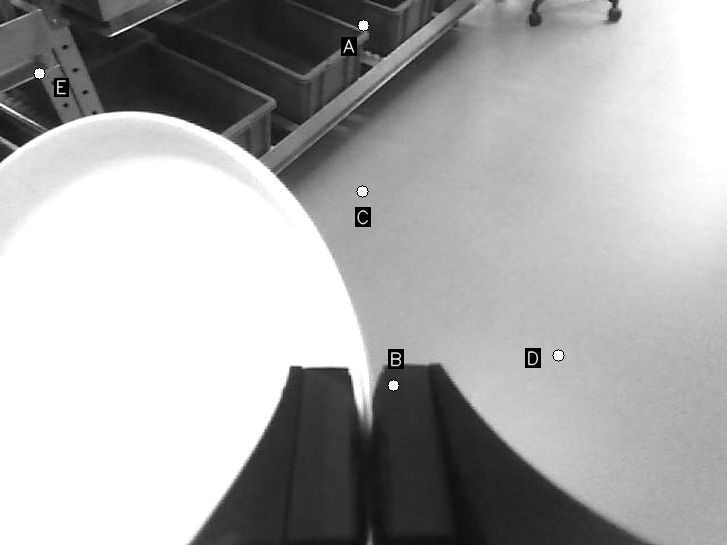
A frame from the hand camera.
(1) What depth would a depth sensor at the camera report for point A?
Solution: ~6.7 feet.
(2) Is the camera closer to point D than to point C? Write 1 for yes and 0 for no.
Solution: 1
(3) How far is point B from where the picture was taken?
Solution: ~0.3 feet.
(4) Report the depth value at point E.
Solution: ~3.7 feet.
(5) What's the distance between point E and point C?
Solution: ~3.1 feet.
